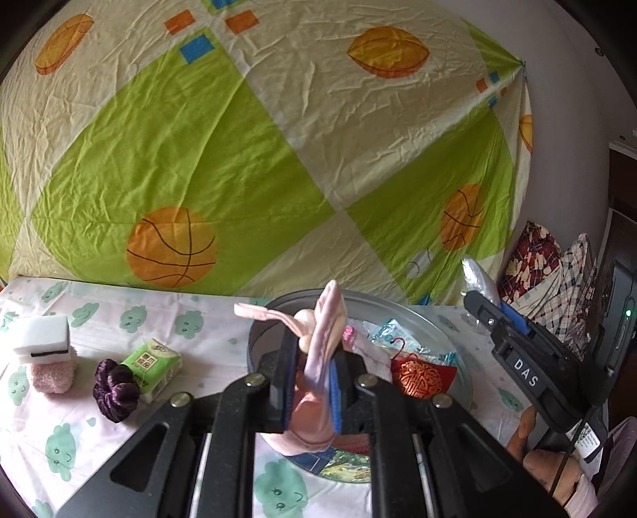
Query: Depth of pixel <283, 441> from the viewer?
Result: Pixel <283, 441> sits about 0.090 meters away.
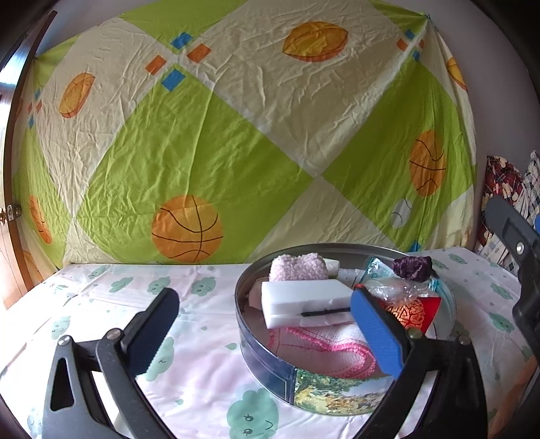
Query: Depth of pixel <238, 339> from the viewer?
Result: Pixel <238, 339> sits about 0.226 meters away.
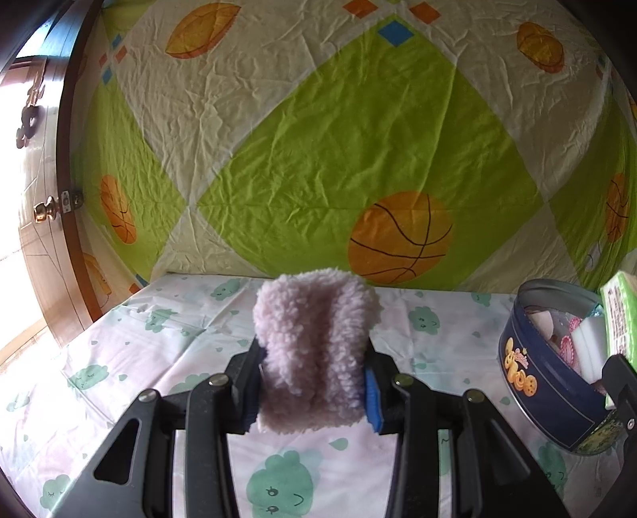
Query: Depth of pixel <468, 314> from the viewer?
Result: Pixel <468, 314> sits about 0.296 meters away.
